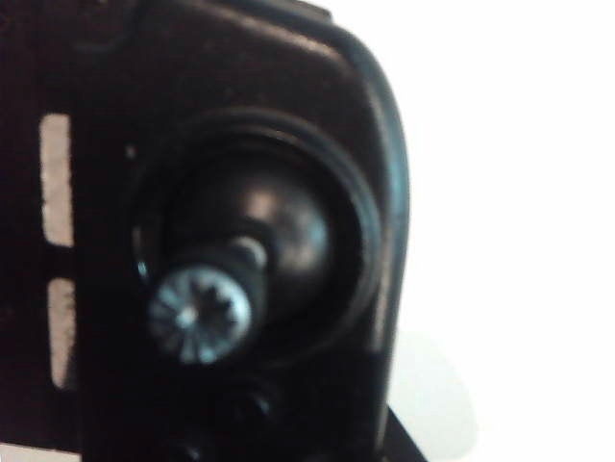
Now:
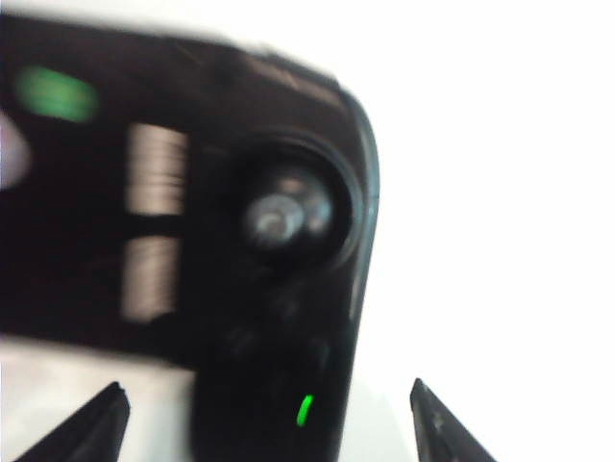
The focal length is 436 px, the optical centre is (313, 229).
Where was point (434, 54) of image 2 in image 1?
out of view
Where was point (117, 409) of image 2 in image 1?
on the gripper
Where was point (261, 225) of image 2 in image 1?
moved
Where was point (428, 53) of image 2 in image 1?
out of view
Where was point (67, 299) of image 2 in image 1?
out of view
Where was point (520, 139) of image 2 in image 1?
out of view
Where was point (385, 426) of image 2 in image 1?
out of view
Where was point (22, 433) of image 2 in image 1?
out of view
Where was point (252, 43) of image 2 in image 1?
out of view
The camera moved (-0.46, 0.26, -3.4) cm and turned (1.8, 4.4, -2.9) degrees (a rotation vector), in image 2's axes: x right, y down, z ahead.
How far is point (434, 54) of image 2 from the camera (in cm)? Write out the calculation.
Match in image 1: out of view, so can't triangulate
Estimated depth: about 11.4 cm
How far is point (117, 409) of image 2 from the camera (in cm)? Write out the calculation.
Match in image 1: it moves with the camera, so can't triangulate
Estimated depth: about 9.2 cm
